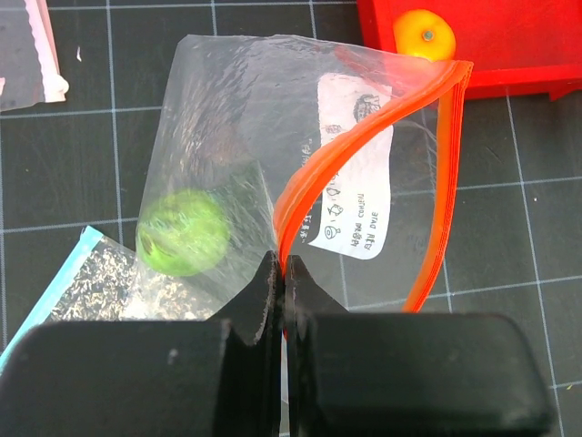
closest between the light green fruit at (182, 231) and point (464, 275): the light green fruit at (182, 231)
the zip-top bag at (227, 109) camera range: 30.7 cm
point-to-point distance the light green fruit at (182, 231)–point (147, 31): 21.1 cm
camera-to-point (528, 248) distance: 38.1 cm
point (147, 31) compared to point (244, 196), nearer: point (244, 196)
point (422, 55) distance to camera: 32.3 cm
